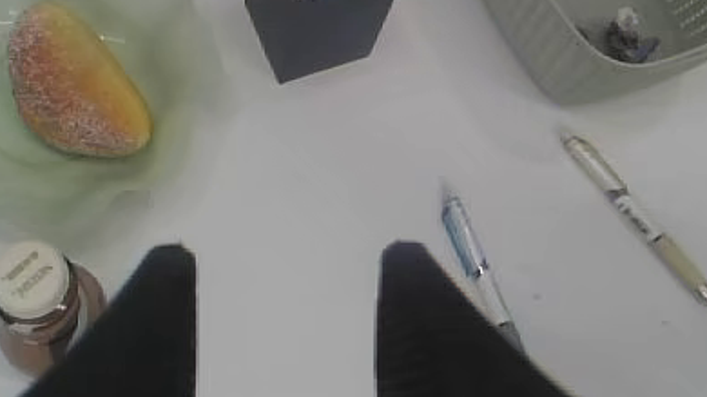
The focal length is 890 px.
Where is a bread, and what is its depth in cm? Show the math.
Position in the image: (78, 102)
Endpoints: (18, 17), (116, 157)
Size in the image = sqrt((116 - 18)^2 + (157 - 17)^2) = 171 px
Actual size: about 11.0 cm
Distance from the camera = focal length * actual size / size in the image = 890 * 11.0 / 171 = 57.3 cm
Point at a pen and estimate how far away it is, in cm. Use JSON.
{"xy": [582, 149], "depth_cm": 62.8}
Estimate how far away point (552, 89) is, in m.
0.635
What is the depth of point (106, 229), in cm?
57.3
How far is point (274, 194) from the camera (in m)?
0.595
